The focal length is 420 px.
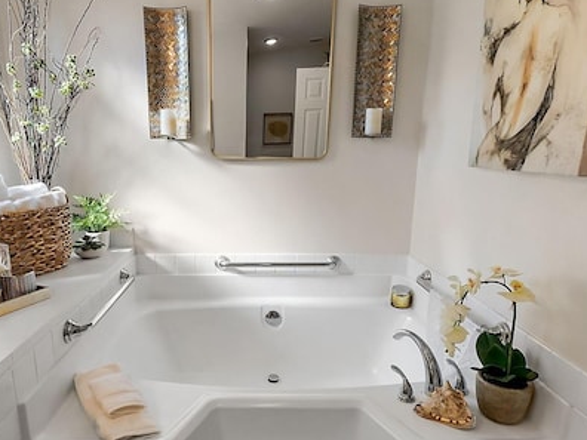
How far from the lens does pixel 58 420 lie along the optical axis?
3.69 feet

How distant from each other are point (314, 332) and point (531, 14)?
1.51 m

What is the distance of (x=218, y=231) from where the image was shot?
2.12 m

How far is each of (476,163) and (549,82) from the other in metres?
0.39

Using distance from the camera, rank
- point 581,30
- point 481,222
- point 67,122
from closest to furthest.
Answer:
1. point 581,30
2. point 481,222
3. point 67,122

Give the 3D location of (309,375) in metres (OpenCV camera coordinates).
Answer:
(0.07, 0.79, 2.10)

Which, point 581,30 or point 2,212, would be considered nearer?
point 581,30

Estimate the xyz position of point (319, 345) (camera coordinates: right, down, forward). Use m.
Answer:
(0.12, 0.64, 2.12)

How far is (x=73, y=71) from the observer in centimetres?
174

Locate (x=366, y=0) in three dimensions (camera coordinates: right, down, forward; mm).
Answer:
(316, -979, 2009)

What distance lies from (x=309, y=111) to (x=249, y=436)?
143 cm

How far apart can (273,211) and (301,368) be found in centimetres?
81

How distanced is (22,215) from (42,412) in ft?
2.41

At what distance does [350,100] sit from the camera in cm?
207

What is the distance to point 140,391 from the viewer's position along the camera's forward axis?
1263 mm

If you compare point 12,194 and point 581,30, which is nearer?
point 581,30

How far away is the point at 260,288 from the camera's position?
2163 millimetres

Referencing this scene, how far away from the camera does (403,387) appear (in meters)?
1.36

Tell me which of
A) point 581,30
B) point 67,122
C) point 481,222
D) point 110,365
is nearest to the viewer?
point 581,30

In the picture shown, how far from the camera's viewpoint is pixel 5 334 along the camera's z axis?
105 centimetres

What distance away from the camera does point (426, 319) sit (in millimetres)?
1961

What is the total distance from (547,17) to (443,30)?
2.39 feet
